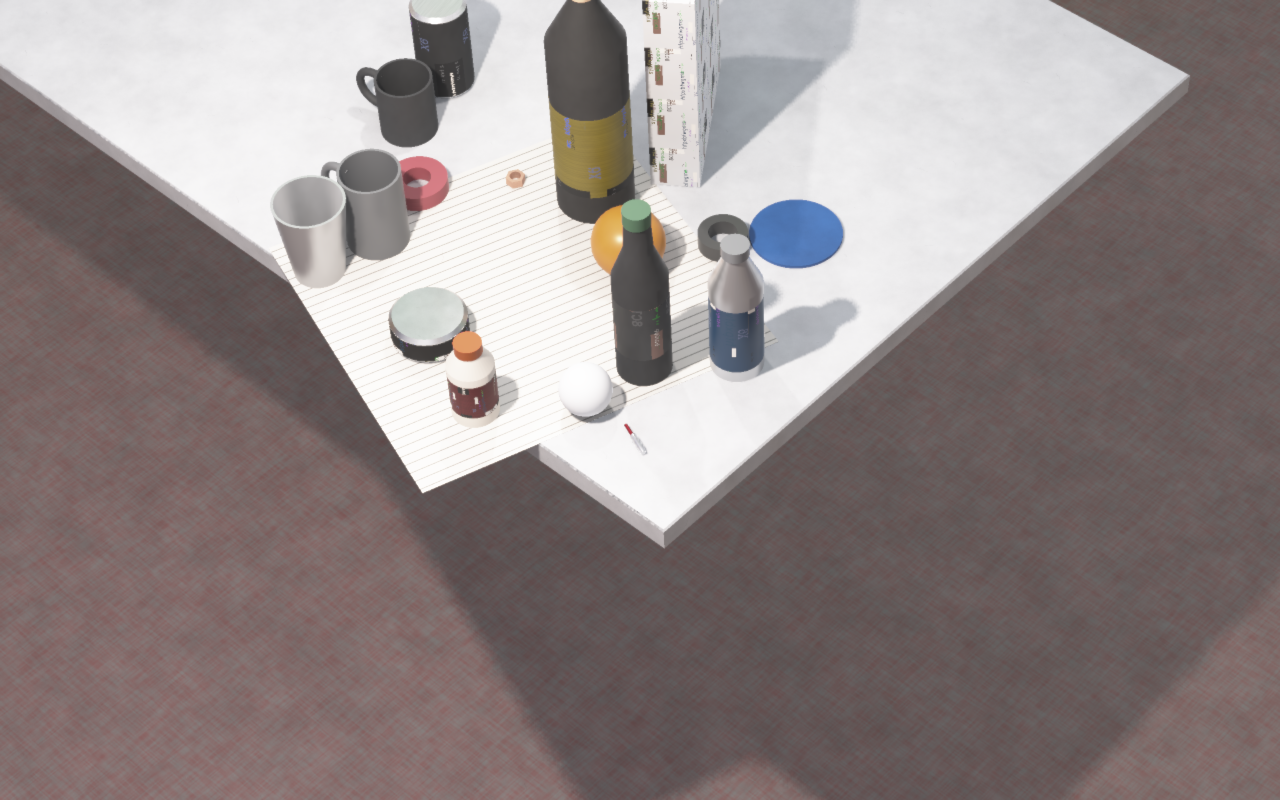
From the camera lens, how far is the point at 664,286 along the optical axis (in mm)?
2812

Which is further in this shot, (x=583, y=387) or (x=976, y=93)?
(x=976, y=93)

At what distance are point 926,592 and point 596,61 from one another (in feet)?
3.722

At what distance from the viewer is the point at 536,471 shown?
3909 millimetres

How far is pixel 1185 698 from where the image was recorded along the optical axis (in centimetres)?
361.2

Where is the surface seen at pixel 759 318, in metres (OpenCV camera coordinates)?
(0.123, -0.084, 2.850)

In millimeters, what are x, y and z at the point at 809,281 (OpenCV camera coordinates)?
(184, -128, 2998)

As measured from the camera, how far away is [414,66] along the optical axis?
3150 mm

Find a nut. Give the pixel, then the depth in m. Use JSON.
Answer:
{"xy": [515, 175], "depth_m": 3.117}

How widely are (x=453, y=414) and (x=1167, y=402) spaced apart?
1.428 meters

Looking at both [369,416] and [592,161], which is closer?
[592,161]

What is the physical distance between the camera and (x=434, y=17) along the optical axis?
3.122m

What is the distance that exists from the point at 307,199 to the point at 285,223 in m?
0.073

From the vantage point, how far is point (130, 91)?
324.2cm

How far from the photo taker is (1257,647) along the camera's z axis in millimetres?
3661

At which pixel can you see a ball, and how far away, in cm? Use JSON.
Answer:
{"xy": [585, 389], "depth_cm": 284.0}

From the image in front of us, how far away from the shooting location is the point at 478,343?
9.230 ft

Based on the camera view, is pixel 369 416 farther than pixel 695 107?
Yes

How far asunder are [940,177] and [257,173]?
77.2 centimetres
